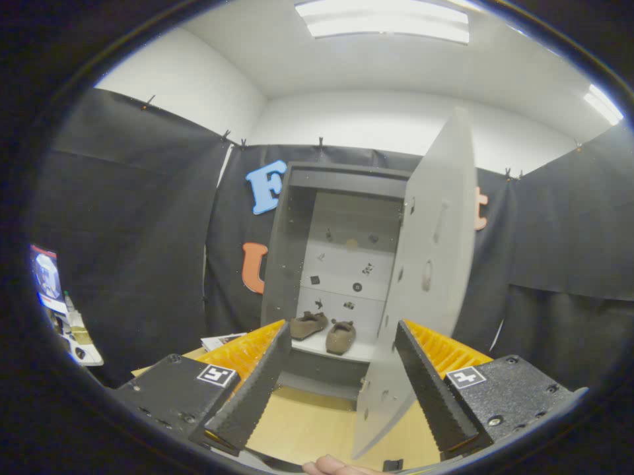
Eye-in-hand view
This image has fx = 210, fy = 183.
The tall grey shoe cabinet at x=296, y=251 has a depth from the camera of 78.8 centimetres.
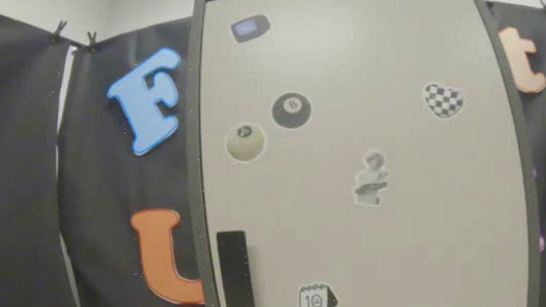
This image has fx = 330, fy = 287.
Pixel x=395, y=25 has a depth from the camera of 38.6 centimetres.
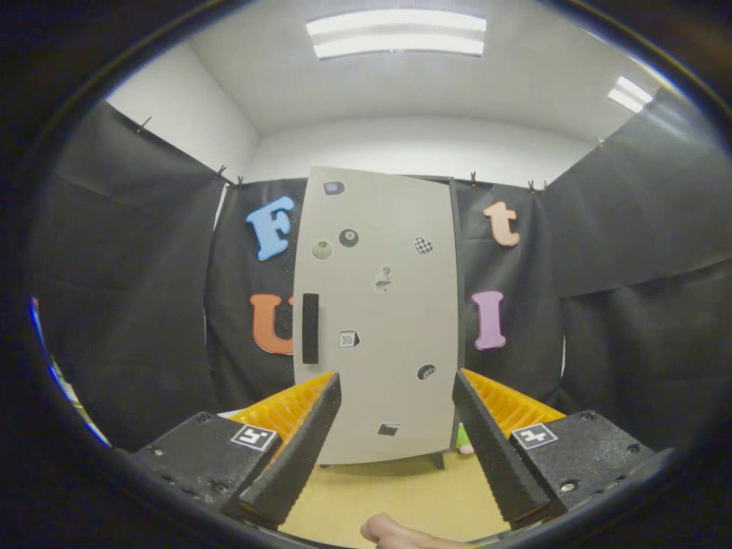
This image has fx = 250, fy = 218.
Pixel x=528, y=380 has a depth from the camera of 88.4 centimetres.
